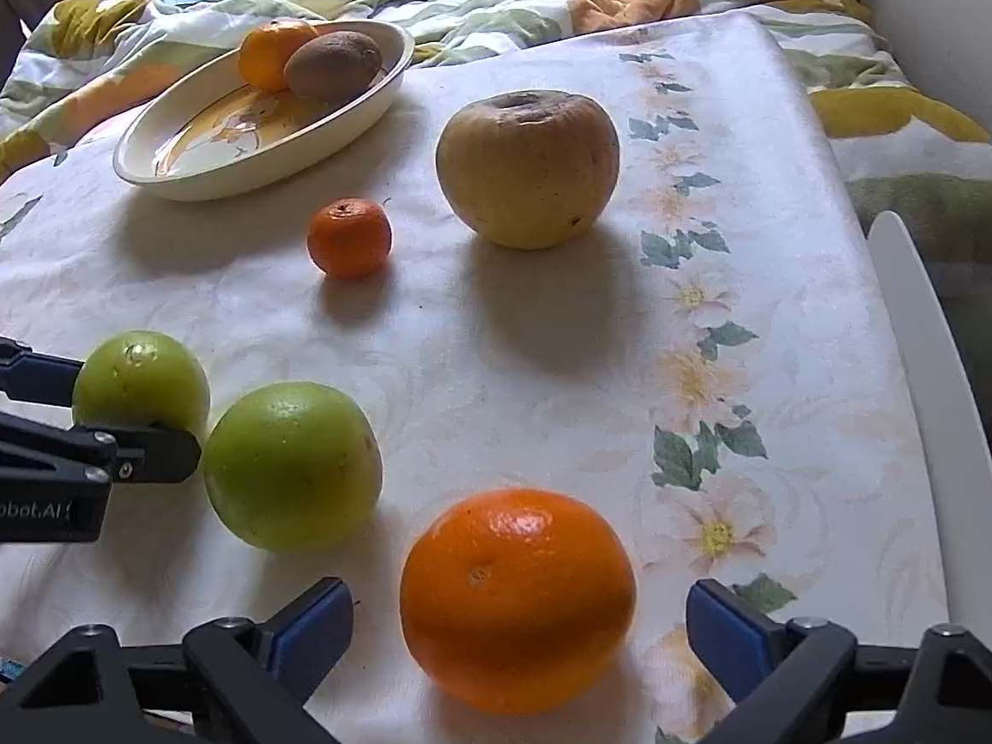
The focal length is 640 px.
From the viewpoint of someone standing in front of the camera but facing toward the lens, on which side, right or left, does the orange at column 517, row 589 sit relative to the brown kiwi?
(1) left (2) right
=> 1
Splitting the picture with one vertical line so the orange at column 517, row 589 and the brown kiwi land on different sides, which side gets the orange at column 517, row 589: left or right?
(1) right (2) left
=> 1
To push the cream ceramic bowl at column 213, row 81 off the farther of the photo's left and right edges, which side of it do I poke, right or left?
(1) right (2) left
=> 2
If the cream ceramic bowl at column 213, row 81 were slid straight up to the top edge of the photo, would it still be in the right half?
(1) no (2) yes
=> 1
